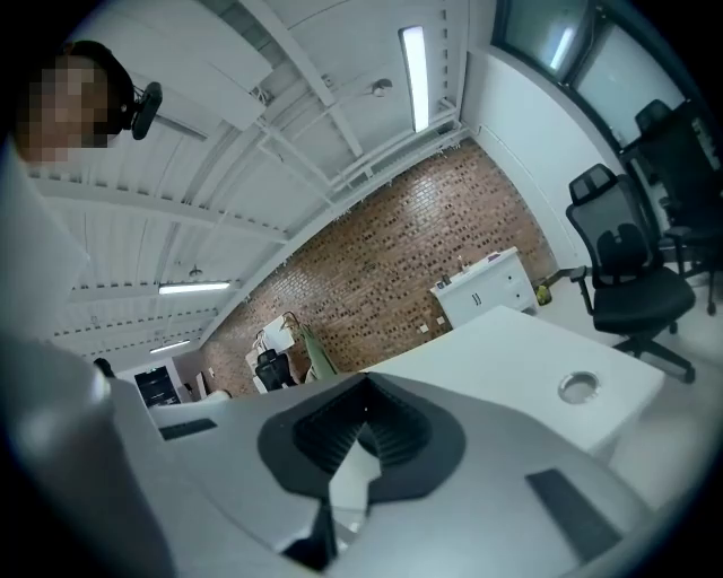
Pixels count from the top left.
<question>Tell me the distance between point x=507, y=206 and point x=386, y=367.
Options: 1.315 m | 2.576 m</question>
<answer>2.576 m</answer>
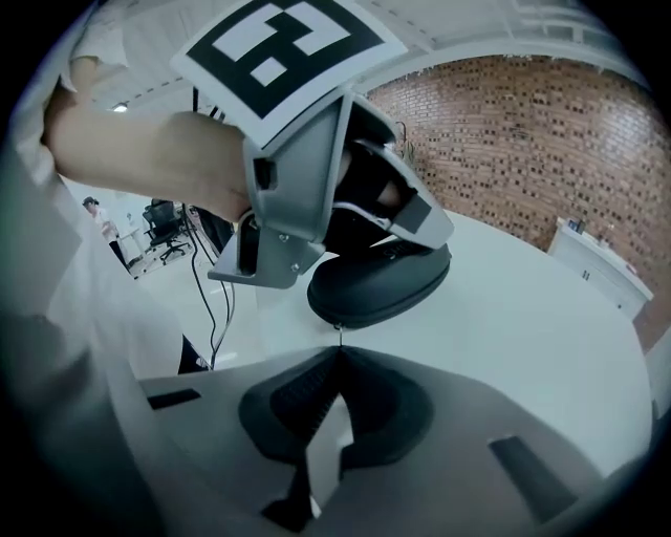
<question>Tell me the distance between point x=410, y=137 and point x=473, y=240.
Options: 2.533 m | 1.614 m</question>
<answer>2.533 m</answer>
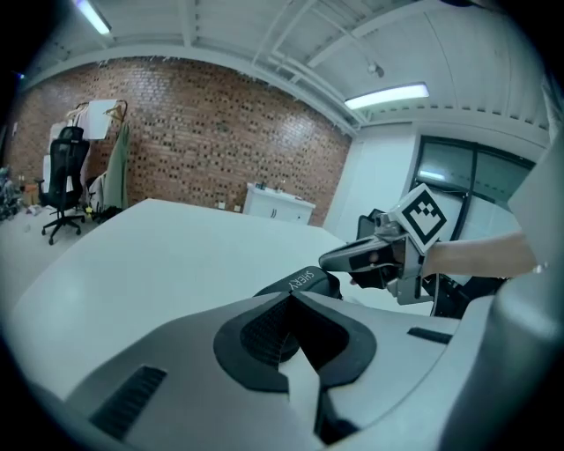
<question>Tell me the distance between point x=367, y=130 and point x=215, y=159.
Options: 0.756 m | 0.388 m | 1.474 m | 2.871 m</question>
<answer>2.871 m</answer>
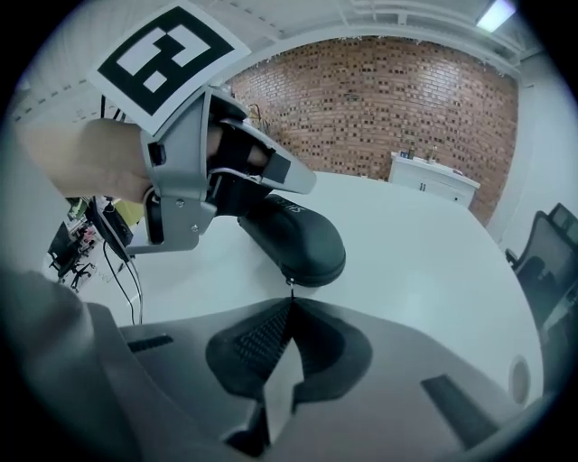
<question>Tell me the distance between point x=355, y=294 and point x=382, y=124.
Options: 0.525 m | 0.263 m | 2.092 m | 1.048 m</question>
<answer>2.092 m</answer>
